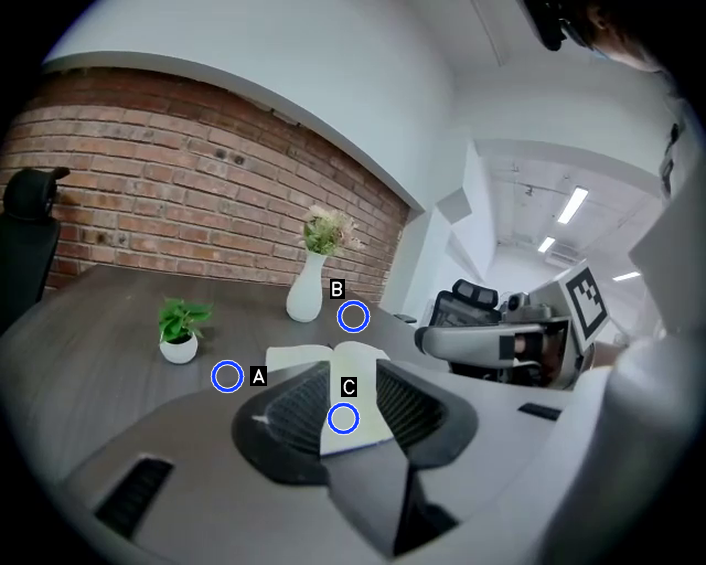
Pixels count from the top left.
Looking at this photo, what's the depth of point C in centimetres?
20.3 centimetres.

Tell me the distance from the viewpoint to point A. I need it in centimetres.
20.5 centimetres.

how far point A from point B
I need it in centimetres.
47.8 centimetres.

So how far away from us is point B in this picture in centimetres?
64.0 centimetres.

